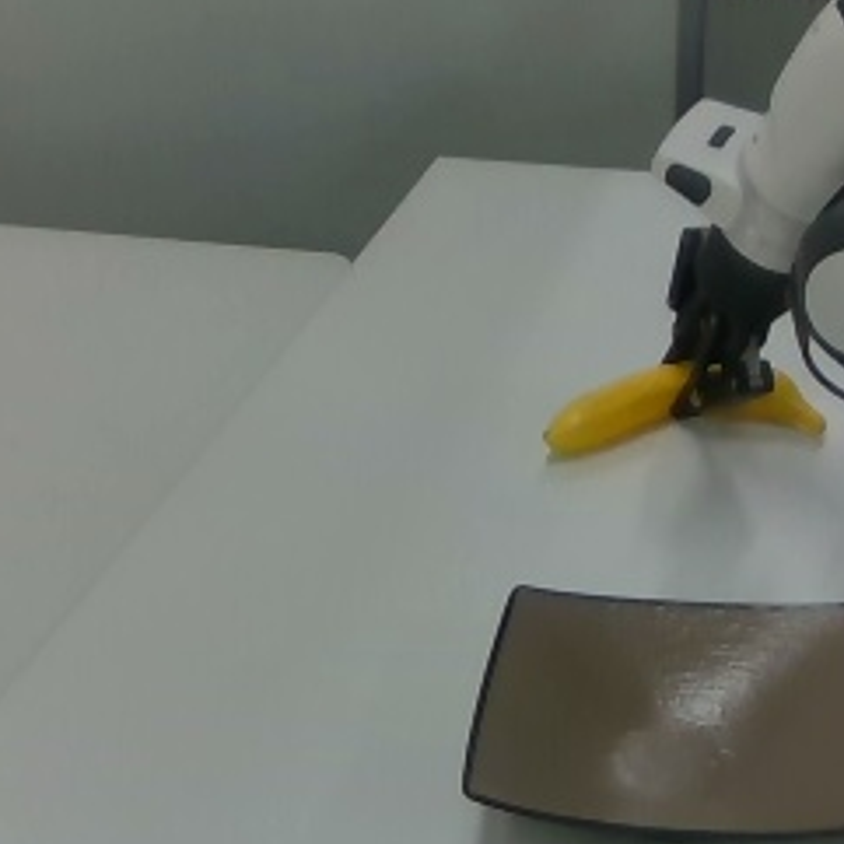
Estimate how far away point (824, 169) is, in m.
1.256
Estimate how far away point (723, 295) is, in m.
1.381
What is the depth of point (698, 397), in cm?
148.0
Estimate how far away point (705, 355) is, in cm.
144.1
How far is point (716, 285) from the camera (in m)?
1.380
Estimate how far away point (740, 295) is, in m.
1.373
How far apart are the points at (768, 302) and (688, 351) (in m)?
0.138
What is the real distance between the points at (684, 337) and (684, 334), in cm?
0.3
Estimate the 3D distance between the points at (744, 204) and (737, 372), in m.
0.129
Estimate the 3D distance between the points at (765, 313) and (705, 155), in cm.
11.6
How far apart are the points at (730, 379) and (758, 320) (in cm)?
4.6
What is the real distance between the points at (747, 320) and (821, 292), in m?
0.189
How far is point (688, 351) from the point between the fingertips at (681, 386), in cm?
2.5
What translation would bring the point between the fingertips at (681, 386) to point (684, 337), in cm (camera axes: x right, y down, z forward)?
-0.2, -3.0, -2.6
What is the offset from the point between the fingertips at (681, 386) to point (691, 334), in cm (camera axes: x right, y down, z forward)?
0.3, -3.2, -2.6
